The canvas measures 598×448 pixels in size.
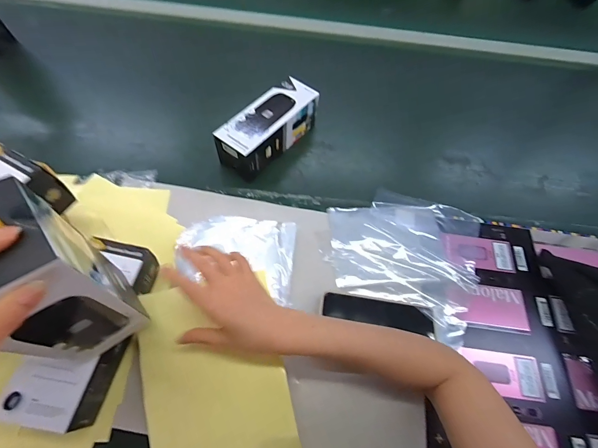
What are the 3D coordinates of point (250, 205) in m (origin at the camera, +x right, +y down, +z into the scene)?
(-0.083, -0.031, 0.517)

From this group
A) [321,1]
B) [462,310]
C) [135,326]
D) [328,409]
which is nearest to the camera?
[135,326]

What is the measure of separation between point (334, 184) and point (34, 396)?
1.590 ft

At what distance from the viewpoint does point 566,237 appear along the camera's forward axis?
518 millimetres

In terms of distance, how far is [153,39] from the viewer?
0.804m

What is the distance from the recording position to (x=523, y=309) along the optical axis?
46.4 centimetres

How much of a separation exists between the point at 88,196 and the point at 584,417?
773mm

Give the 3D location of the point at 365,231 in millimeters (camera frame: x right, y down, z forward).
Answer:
(109, 12, 501)

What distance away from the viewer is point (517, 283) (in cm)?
48.0

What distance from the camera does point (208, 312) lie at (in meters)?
0.325

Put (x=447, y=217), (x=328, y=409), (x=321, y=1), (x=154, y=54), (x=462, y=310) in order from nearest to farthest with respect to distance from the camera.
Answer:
(x=328, y=409)
(x=462, y=310)
(x=447, y=217)
(x=154, y=54)
(x=321, y=1)

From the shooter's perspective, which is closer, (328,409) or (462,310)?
(328,409)

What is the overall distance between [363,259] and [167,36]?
2.573 feet

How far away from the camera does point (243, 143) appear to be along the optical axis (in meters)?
0.498

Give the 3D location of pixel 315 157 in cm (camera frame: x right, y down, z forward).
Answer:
(3.3, -13.0, 59.9)

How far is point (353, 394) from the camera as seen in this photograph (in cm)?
40.7

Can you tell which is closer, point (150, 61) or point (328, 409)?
point (328, 409)

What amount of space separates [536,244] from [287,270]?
420mm

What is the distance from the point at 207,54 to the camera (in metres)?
0.841

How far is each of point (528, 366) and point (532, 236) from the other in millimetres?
217

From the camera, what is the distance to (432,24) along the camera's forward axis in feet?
3.507

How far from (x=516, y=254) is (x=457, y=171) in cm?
18.3

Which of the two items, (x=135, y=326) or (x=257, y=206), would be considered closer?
(x=135, y=326)
